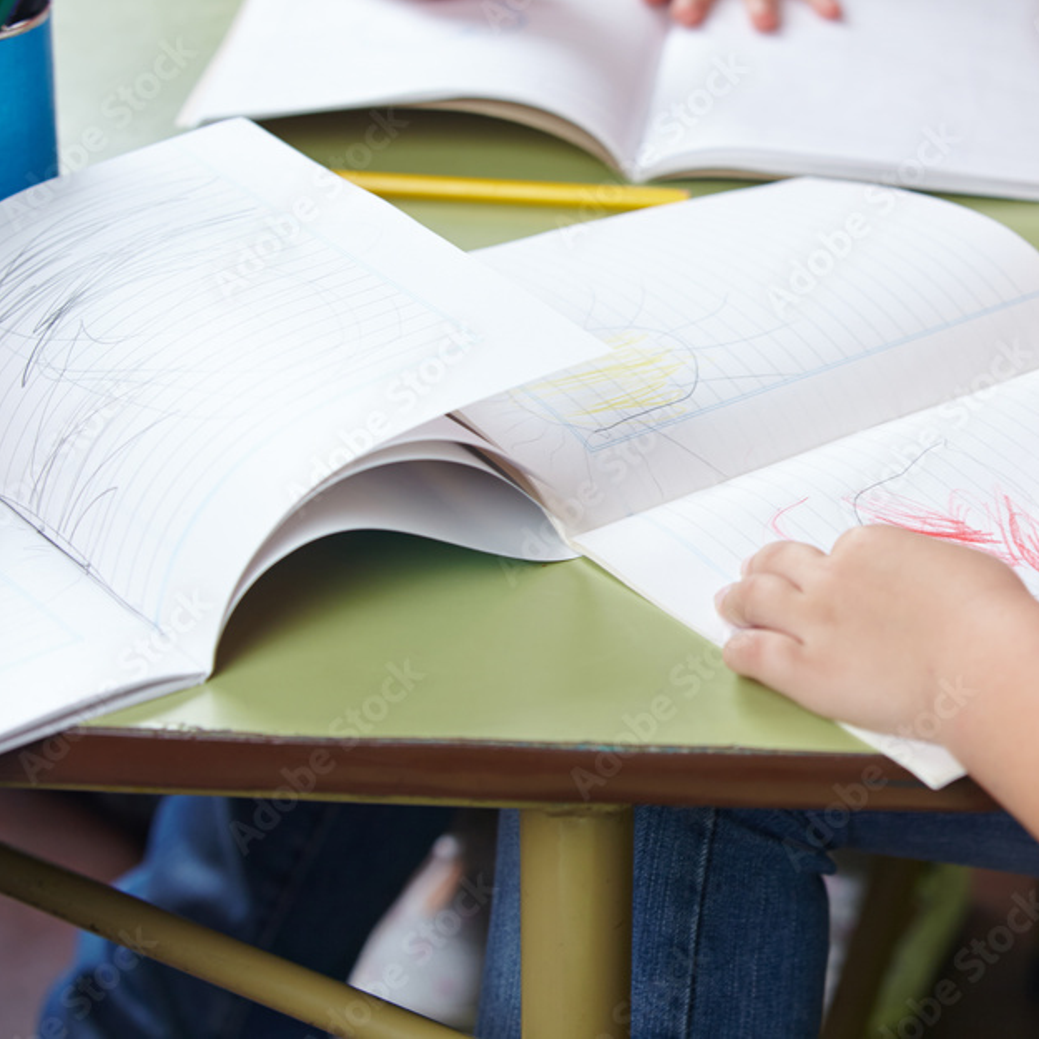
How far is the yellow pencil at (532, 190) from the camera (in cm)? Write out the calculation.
Edges: (349, 181), (687, 199)
True span across the view ≈ 17.1 cm
Span in the image = sqrt((687 - 349)^2 + (199 - 181)^2) = 338 px
Focal length ≈ 3840 px
Distance = focal length * true span / span in the image = 3840 * 17.1 / 338 = 194.3 cm
